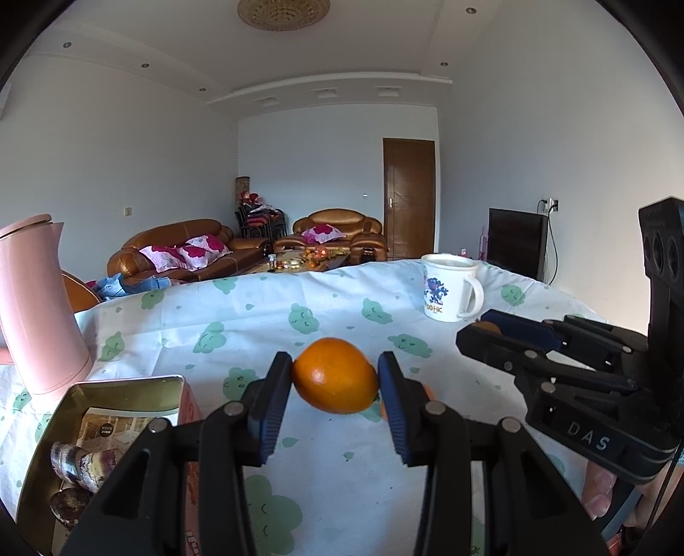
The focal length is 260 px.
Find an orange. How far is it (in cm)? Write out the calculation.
Location: (334, 375)
Edges: (305, 348), (366, 409)
Apparent size = sqrt((366 - 305)^2 + (409 - 348)^2) = 86 px
Actual size: about 3.8 cm
Distance from the camera = focal length * actual size / apparent size = 260 * 3.8 / 86 = 11.5 cm
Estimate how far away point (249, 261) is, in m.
2.970
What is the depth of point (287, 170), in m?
4.114
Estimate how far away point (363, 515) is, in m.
0.125
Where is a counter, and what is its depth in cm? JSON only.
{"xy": [265, 312], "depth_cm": 40.5}
